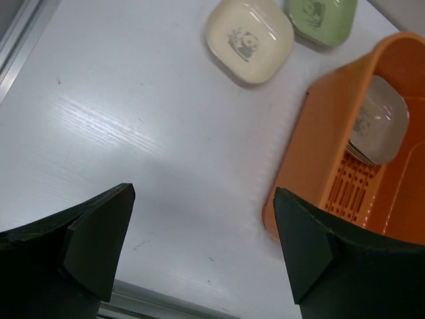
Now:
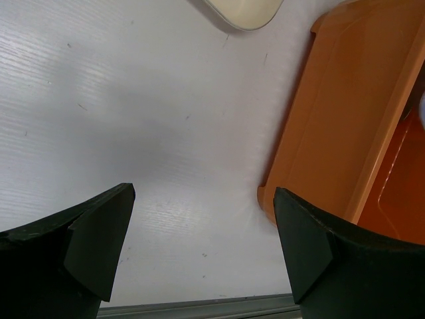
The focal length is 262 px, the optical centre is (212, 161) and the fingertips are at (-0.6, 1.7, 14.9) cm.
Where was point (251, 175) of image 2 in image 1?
[256, 195]
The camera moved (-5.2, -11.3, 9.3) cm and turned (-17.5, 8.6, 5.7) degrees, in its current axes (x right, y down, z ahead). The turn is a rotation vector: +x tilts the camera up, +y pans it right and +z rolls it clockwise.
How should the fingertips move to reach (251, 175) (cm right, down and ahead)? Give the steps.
Same point in image 1: (256, 195)
Lens distortion: small
With the camera's turn undone = (256, 195) rotated by (17.5, -8.6, -5.7) degrees = (215, 112)
Parallax in y = 112 − 175 = -63 px
Pixels from centre = 112 − 161 = -49 px
Depth = (focal length × move down − pixels from centre × move ahead) ÷ parallax = (262 × (-11.3) − (-49) × 9.3) ÷ (-63) = (-2960.6 − (-455.7)) ÷ (-63) = -2504.9 ÷ (-63) = 39.8 cm
Right of the camera = (x − centre x) × depth ÷ focal length = (251 − 212) × 39.8 ÷ 262 = 5.9 cm
Down from the camera = (y − centre y) × depth ÷ focal length = (175 − 161) × 39.8 ÷ 262 = 2.1 cm
From the fingertips = (right, down, depth) − fingertips = (5.9, 2.1, 39.8) − (-0.6, 1.7, 14.9) = (6.5, 0.4, 24.9) cm
Would closing now pinch that exact spot? no
